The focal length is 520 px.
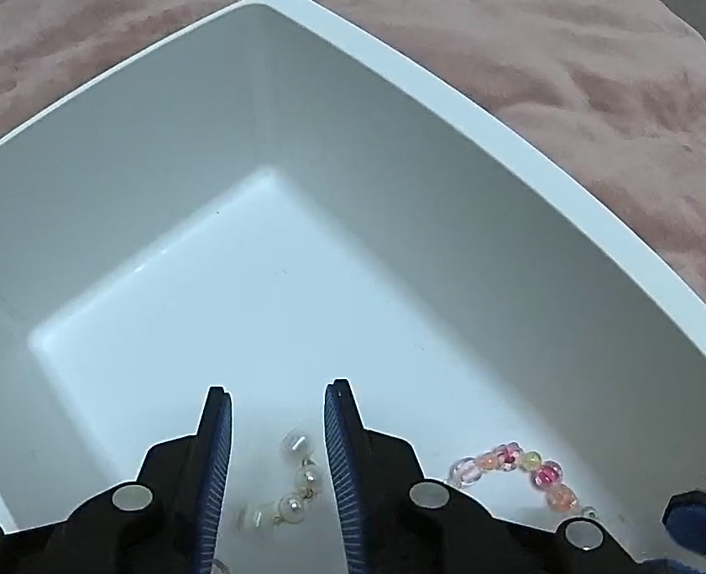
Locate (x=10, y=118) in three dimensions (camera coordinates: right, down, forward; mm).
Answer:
(-200, -101, 245)

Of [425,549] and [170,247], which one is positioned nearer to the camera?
[425,549]

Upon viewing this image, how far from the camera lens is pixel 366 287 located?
9.13 inches

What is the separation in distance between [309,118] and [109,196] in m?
0.087

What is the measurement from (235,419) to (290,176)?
120 mm

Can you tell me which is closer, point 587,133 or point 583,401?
point 583,401

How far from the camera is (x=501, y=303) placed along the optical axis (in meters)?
0.182

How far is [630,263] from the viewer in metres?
0.128

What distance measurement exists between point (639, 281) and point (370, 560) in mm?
103

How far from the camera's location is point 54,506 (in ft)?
0.383

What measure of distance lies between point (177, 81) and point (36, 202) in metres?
0.069

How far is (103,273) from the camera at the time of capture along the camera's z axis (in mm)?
213

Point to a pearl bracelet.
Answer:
(295, 507)

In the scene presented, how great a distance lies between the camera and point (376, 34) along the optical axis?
0.960ft

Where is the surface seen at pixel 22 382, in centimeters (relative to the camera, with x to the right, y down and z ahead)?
(-12.0, 3.7, 15.9)

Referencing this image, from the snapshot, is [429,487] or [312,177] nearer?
[429,487]

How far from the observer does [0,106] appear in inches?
9.79

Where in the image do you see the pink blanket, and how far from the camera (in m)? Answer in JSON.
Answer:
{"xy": [603, 71], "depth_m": 0.305}

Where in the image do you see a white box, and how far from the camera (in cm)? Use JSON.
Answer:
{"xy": [99, 96], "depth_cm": 15.0}

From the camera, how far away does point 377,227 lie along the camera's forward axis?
0.715ft
